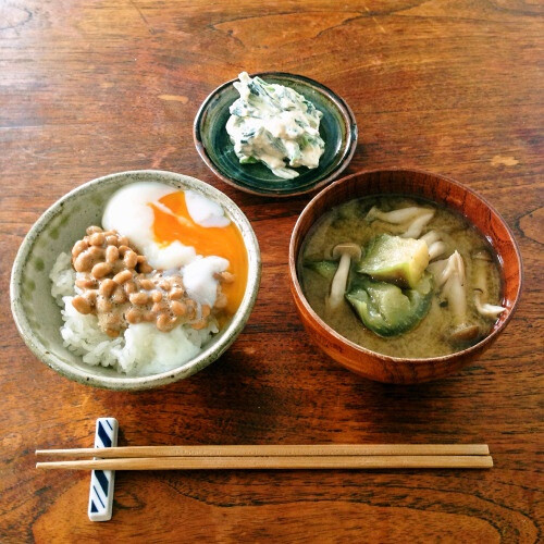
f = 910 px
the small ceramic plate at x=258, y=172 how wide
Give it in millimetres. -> 97 mm.
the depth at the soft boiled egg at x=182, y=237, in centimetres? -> 47.5 cm.
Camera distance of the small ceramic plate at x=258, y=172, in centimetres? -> 53.9 cm.
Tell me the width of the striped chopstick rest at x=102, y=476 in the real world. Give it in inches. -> 0.4 in.
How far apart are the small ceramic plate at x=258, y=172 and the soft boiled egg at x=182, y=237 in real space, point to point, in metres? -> 0.085 m.
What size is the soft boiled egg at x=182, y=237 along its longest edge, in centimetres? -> 8.2 cm.
